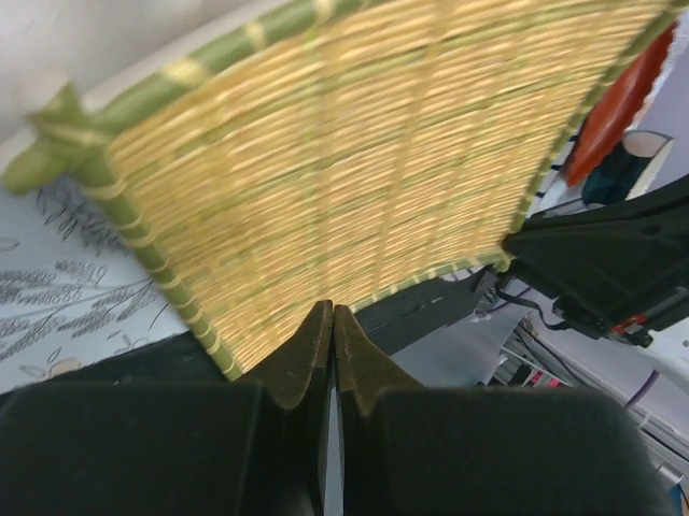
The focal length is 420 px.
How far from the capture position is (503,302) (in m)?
0.595

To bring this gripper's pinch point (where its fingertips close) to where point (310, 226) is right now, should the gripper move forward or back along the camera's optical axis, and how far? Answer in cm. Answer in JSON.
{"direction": "forward", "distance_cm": 3.5}

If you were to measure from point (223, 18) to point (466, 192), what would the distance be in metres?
0.159

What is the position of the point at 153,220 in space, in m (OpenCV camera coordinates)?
(-0.056, -0.013, 0.128)

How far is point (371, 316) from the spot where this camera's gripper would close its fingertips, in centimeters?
18.5

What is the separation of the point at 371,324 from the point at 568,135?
0.190 metres

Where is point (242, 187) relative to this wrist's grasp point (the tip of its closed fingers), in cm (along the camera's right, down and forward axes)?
(-3.0, -4.3, -0.6)

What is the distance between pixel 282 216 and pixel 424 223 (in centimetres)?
9.5

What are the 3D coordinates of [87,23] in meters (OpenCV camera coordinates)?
(-0.051, -0.049, 0.086)

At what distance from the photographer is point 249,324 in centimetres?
21.7

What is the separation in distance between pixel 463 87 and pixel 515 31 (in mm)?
25

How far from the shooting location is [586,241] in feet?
0.854

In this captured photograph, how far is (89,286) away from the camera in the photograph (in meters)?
0.151

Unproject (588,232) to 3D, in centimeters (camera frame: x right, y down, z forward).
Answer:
(15.4, -1.8, 25.6)

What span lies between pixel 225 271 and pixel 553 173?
0.336 metres

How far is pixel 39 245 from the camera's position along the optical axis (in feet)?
0.430

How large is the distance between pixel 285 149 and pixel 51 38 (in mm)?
70

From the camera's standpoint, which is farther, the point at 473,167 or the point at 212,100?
the point at 473,167

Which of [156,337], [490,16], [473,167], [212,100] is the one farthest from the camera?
[473,167]

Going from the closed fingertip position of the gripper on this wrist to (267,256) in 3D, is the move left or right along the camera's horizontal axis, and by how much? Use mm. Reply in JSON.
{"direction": "left", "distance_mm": 29}

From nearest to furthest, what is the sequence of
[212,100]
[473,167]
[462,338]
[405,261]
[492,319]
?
[212,100] < [473,167] < [405,261] < [462,338] < [492,319]

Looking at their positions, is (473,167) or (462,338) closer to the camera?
(473,167)

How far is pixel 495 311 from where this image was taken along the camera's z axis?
23.35 inches

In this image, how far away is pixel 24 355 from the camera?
0.148 metres

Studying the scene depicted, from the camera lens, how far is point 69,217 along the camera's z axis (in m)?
0.133

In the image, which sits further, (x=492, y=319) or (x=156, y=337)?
(x=492, y=319)

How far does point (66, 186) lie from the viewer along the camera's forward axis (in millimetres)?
127
